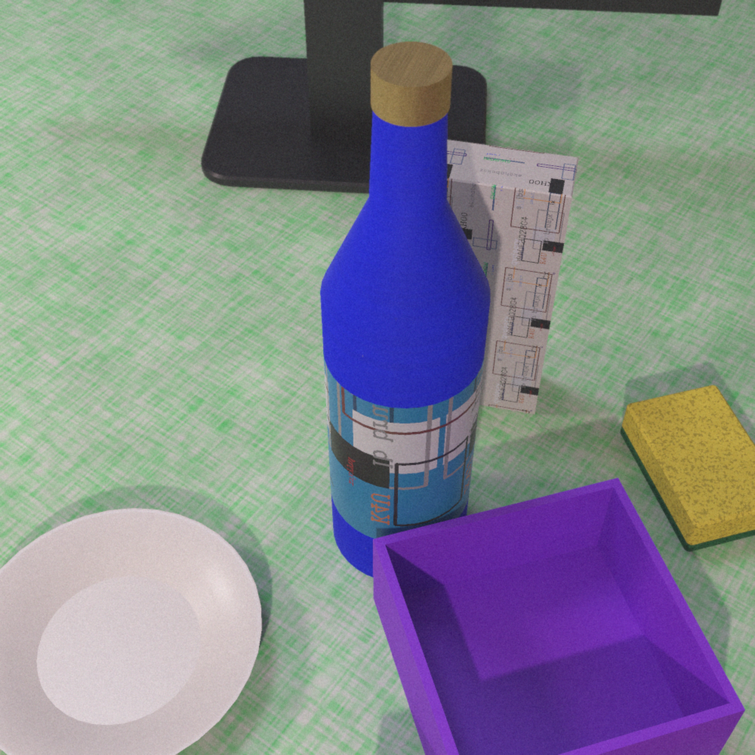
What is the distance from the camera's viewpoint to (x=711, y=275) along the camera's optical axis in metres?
0.756

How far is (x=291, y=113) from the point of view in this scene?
2.847 ft

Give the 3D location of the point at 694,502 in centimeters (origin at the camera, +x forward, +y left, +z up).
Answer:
(59.4, -17.6, -6.9)

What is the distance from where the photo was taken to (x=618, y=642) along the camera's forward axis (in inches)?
22.22

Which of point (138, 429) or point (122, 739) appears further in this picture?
point (138, 429)

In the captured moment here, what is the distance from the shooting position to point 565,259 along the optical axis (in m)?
0.767

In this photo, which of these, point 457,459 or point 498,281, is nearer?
point 457,459

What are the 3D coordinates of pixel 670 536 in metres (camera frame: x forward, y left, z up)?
(0.612, -0.168, -0.091)

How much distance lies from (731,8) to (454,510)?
0.665 meters

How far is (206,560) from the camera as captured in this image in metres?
0.584

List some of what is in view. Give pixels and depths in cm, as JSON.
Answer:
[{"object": "plate", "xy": [123, 636], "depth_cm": 56.6}, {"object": "bin", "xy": [549, 634], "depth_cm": 56.8}]

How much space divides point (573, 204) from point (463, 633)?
0.371m

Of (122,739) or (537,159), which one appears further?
(537,159)

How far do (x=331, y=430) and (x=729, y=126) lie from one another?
1.697 ft

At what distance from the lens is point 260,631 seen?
54.9 cm

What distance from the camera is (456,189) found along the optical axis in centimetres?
55.4

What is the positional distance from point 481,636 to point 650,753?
0.111 metres

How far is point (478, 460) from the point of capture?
0.647 meters
